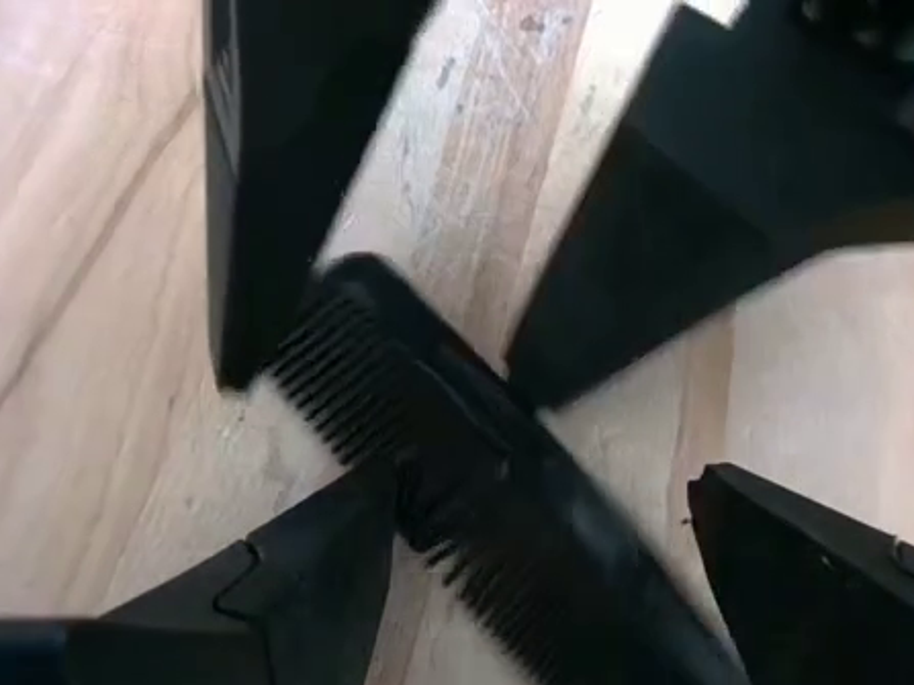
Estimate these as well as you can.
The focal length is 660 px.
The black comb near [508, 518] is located 1.3 centimetres from the end effector's fingertips.
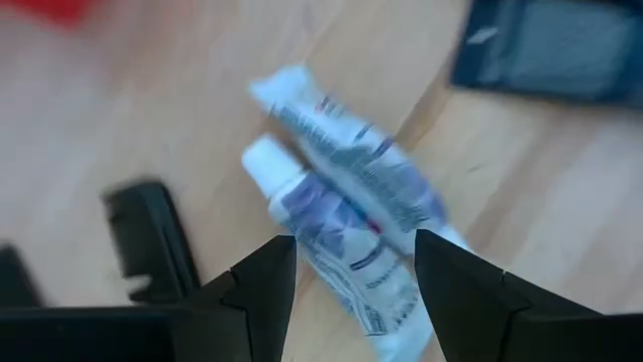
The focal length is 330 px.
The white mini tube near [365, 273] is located 1.4 centimetres from the end effector's fingertips.
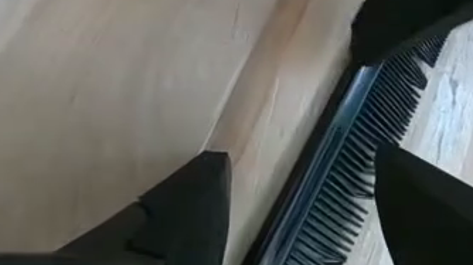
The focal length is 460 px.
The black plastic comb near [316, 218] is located 2.3 centimetres from the end effector's fingertips.
